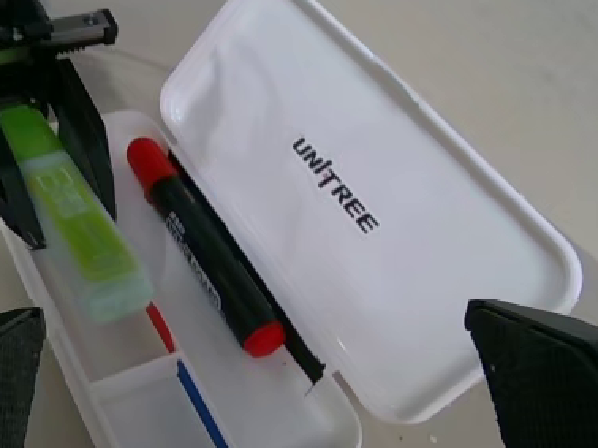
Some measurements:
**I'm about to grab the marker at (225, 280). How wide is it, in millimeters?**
17 mm wide.

